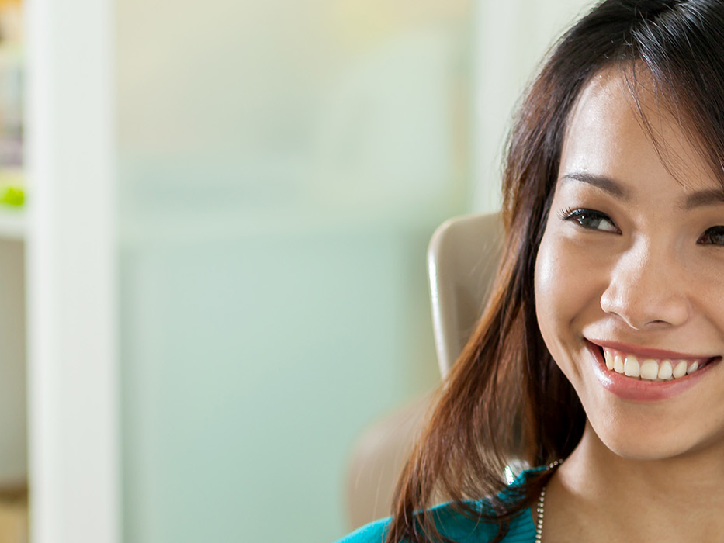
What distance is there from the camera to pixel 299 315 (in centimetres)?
220

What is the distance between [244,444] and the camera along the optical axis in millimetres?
2135

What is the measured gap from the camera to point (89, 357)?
1875mm

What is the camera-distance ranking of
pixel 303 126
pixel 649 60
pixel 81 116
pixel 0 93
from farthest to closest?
pixel 0 93, pixel 303 126, pixel 81 116, pixel 649 60

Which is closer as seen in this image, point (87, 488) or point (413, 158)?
point (87, 488)

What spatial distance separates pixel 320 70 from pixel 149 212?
420mm

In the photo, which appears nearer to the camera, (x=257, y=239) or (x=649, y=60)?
(x=649, y=60)

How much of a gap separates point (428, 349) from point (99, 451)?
790 millimetres

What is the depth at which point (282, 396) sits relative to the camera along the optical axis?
219cm

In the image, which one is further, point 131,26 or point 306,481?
point 306,481

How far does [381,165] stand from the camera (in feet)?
7.66

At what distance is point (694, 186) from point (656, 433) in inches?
6.2

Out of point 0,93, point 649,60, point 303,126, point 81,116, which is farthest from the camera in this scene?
point 0,93

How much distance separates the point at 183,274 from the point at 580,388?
4.00 feet

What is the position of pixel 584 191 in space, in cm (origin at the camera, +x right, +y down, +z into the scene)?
(14, -5, 82)

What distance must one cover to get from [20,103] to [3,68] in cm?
8

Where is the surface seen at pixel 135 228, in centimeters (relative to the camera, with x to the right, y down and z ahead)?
(-33, -6, 193)

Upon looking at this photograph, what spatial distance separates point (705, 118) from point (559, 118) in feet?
0.42

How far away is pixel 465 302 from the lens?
1144 millimetres

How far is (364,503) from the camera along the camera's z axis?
1417mm

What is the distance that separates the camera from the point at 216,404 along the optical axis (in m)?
2.07

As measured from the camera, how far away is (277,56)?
2.08 m

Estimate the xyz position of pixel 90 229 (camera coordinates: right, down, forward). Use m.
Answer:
(-0.38, -0.06, 1.86)
